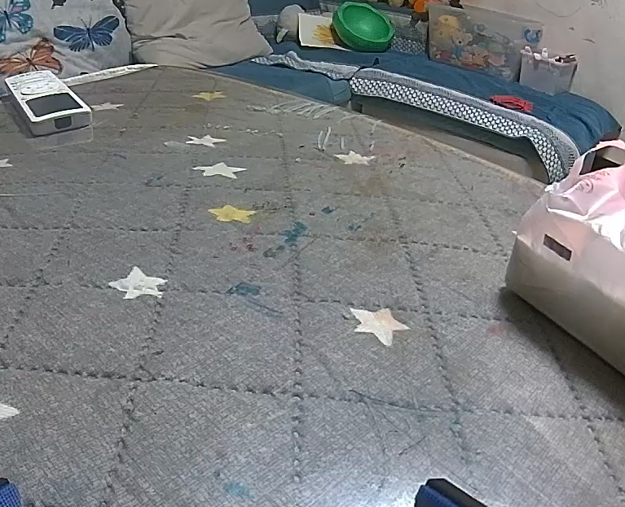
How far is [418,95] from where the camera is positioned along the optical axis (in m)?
1.817

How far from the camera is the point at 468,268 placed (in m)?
0.271

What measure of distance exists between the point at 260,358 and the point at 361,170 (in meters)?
0.189

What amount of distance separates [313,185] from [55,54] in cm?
165.8

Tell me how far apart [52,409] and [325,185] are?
8.17 inches

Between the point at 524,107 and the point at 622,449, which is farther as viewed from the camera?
the point at 524,107

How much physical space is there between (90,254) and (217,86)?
0.988 feet

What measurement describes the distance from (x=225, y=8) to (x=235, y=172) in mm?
2064

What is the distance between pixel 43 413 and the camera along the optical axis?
17.1 centimetres

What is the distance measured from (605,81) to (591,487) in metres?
2.504

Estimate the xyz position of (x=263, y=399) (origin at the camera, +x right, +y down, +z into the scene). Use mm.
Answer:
(-15, 46, 187)

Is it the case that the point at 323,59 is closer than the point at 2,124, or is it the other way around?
the point at 2,124

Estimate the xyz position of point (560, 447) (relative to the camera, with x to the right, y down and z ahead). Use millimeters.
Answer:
(83, 59, 178)

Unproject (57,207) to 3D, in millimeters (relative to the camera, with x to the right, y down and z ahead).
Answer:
(-133, -27, 298)

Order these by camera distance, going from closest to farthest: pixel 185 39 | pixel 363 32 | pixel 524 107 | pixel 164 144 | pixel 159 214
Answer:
pixel 159 214 < pixel 164 144 < pixel 524 107 < pixel 185 39 < pixel 363 32

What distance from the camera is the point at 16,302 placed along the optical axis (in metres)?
0.222

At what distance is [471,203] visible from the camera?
335mm

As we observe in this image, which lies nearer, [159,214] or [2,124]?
[159,214]

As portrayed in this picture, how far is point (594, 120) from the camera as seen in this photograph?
1.861 metres

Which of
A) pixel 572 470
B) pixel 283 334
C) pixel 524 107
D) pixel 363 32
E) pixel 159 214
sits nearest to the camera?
pixel 572 470

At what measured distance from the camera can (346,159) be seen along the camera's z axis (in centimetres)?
37.9

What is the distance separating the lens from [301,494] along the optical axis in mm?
155

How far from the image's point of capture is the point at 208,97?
488mm
